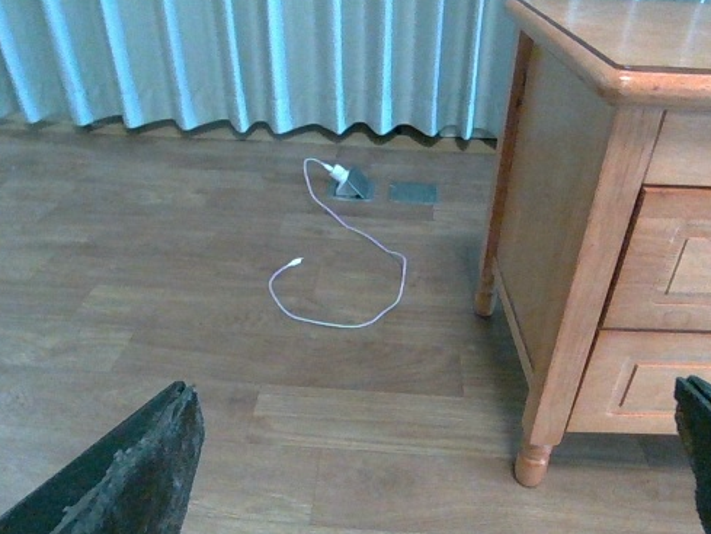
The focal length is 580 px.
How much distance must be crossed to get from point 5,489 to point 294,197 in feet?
2.95

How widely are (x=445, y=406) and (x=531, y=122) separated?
0.41 m

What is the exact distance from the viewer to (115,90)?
5.719 feet

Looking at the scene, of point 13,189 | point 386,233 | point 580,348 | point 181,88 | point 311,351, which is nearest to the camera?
point 580,348

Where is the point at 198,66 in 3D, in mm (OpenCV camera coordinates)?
(-447, -571, 1685)

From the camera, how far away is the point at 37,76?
5.688 feet

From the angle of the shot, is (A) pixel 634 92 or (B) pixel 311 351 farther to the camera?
(B) pixel 311 351

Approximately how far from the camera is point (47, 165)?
1.62 metres

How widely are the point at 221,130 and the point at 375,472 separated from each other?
1.37m

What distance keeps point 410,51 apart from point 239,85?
0.50 m

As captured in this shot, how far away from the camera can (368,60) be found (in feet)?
5.45

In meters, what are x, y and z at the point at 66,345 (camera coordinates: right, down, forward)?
(-0.473, 0.129, 0.955)

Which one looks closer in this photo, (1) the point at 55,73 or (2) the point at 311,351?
(2) the point at 311,351

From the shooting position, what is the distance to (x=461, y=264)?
116.8 cm

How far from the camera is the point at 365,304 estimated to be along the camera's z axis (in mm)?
1050

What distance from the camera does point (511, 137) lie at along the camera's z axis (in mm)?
807

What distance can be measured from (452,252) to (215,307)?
493 mm

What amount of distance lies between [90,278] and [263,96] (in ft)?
2.72

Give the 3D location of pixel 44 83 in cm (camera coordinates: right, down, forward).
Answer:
(-91.5, -53.8, 174.5)

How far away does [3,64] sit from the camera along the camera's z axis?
1731 mm

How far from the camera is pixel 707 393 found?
91mm

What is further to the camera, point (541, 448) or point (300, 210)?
point (300, 210)

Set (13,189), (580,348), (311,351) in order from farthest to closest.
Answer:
(13,189) > (311,351) > (580,348)
